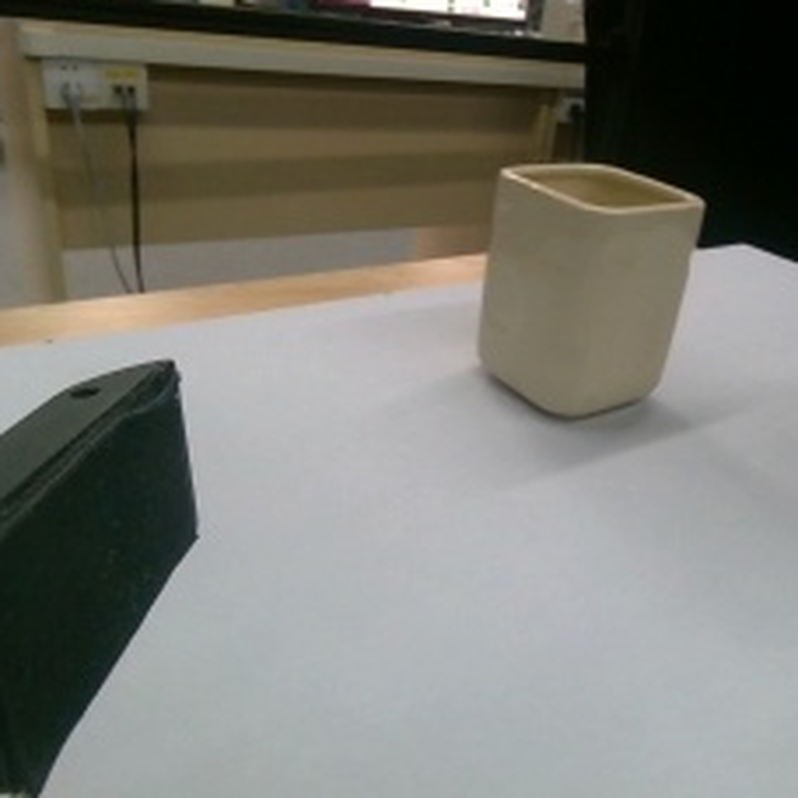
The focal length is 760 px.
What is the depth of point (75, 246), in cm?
147.6
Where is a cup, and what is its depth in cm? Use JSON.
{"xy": [586, 288], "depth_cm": 33.9}
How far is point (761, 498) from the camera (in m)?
0.337
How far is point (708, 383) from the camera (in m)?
0.441
